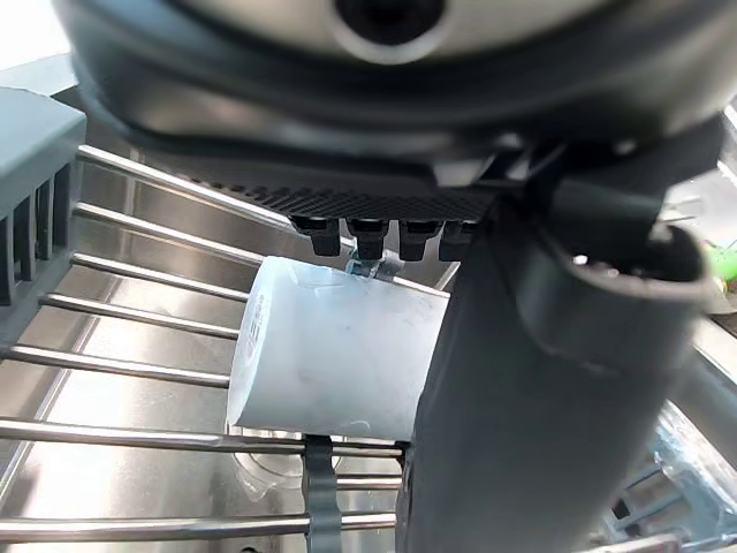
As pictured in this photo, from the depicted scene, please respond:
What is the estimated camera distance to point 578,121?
4.2cm

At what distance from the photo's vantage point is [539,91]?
0.039m

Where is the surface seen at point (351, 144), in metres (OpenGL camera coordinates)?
(-0.004, 0.020, -0.045)

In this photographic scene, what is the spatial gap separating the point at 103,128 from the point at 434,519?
0.314 m

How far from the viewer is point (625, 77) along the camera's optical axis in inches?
1.50

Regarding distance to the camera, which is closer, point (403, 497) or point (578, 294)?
point (578, 294)

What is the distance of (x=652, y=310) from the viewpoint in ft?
0.143

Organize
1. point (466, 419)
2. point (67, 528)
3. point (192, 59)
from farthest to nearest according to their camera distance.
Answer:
point (67, 528)
point (466, 419)
point (192, 59)

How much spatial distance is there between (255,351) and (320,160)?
9.3cm

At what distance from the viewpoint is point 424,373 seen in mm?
129

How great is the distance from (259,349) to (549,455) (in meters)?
0.095

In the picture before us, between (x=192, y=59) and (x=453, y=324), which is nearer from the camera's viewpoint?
(x=192, y=59)

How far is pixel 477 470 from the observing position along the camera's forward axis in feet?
0.203

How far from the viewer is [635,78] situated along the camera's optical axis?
38mm

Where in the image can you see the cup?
[333,357]

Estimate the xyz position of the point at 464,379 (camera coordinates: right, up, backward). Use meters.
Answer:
(0.014, -0.015, -0.061)

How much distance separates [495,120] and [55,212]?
201 mm

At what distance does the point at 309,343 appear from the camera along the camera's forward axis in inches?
4.77
